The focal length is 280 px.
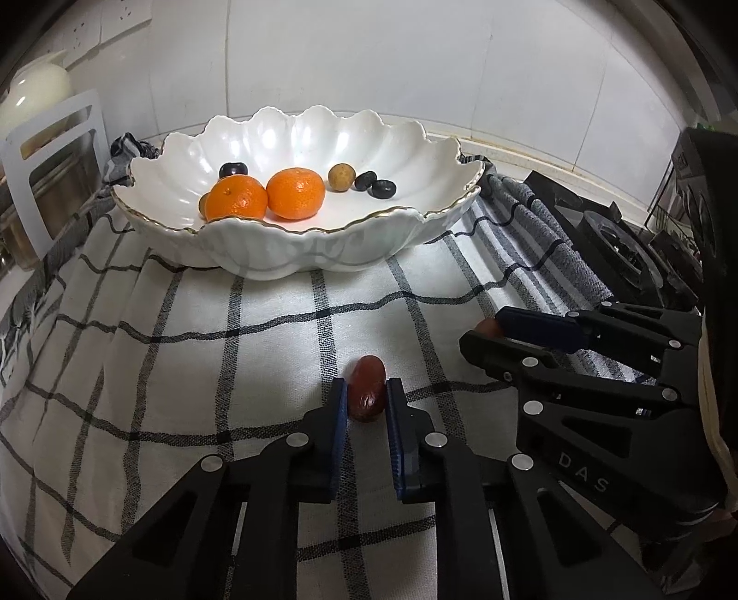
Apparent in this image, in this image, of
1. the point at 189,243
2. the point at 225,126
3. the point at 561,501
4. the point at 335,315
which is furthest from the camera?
the point at 225,126

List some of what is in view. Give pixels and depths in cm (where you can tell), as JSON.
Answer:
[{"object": "metal rack", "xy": [56, 166]}, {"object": "gas stove", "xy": [614, 240]}, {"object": "white scalloped bowl", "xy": [415, 221], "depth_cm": 12.0}, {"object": "checked cloth", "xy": [185, 370], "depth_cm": 12.5}, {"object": "red date", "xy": [368, 387], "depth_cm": 12.0}, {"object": "brown longan", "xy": [341, 177], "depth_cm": 22.7}]

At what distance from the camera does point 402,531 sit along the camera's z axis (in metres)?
0.090

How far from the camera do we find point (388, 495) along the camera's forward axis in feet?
0.331

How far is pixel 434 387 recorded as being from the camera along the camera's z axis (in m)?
0.135

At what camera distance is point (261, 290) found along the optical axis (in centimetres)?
16.6

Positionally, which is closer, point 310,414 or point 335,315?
point 310,414

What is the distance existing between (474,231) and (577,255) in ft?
0.309

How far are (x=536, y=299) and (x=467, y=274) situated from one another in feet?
0.172

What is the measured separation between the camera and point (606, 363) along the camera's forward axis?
0.139 meters

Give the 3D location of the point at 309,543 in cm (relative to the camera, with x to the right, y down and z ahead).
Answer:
(-2.2, 9.1, 8.3)

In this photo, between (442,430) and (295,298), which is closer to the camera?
(442,430)

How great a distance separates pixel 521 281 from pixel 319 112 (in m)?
0.289

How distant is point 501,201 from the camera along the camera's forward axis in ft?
0.816

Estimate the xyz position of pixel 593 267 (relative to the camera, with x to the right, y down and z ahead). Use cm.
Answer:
(17.5, -3.5, 16.3)

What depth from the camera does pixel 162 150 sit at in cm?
18.0

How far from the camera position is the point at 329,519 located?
0.092 m

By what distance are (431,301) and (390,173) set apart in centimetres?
16.4
